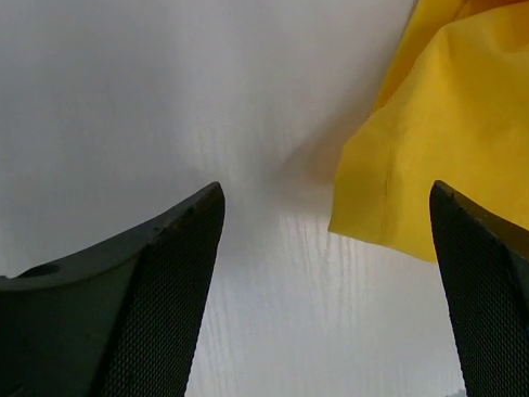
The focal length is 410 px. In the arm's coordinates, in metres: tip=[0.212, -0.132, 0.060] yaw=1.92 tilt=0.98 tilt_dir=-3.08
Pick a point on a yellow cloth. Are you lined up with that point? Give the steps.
Yellow cloth: at (527, 92)
Spot straight below the gripper: (288, 184)
Error right in the picture: about 0.086 m
Error up in the picture: about 0.039 m
Picture right, in the arm's axes = (cos(yaw), sin(yaw)) = (cos(1.92), sin(1.92)) = (-0.342, 0.940)
Picture up, in the arm's axes = (-sin(yaw), cos(yaw)) = (-0.940, -0.342)
Move = error right * picture right + error up * picture up = 0.086 * (-0.342, 0.940) + 0.039 * (-0.940, -0.342) = (-0.066, 0.068) m
Goal = tip + move = (0.212, -0.132) + (-0.066, 0.068) = (0.146, -0.064) m
Length of the move = sqrt((-0.066)^2 + 0.068^2) = 0.095 m
Lined up (within 0.02 m)? 0.095 >= 0.02, so no
